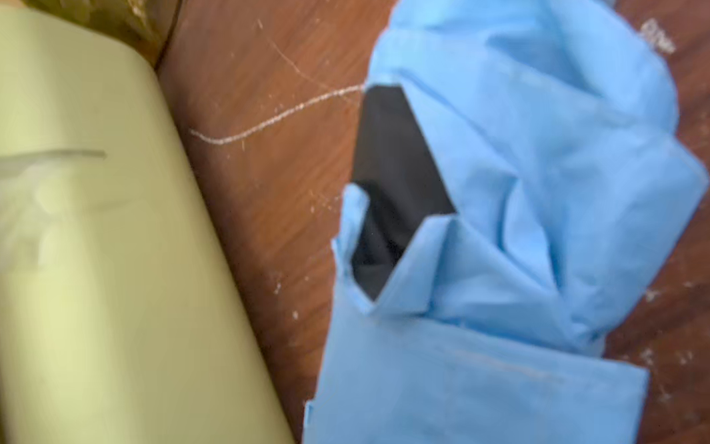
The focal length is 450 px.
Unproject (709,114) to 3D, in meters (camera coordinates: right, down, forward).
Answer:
(0.074, -0.021, 0.083)

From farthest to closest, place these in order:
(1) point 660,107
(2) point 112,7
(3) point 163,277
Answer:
(2) point 112,7 > (3) point 163,277 > (1) point 660,107

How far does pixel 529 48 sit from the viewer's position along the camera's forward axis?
0.068 metres

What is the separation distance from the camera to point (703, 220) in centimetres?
8.2

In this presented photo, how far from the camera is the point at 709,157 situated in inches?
3.24

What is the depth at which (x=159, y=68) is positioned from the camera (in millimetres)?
275

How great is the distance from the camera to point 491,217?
64 millimetres

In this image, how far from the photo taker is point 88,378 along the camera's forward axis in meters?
0.144

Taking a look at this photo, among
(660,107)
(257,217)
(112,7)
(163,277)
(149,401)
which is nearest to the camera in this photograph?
(660,107)

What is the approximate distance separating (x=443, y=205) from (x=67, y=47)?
216 mm

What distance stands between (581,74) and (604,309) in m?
0.034

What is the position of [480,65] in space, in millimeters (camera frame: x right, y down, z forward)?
(19, -22, 67)

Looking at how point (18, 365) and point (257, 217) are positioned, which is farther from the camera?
point (257, 217)

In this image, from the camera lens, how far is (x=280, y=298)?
184 mm

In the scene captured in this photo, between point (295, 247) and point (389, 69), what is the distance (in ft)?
0.371

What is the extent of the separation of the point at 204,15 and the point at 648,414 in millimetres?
247

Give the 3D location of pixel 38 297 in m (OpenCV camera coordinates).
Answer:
(-0.094, 0.023, 0.156)

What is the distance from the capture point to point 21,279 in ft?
0.524

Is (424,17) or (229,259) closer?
(424,17)

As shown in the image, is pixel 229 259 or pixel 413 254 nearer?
pixel 413 254

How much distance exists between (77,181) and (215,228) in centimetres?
5.4

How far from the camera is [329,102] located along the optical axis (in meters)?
0.172

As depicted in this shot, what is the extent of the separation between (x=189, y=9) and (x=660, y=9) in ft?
0.748
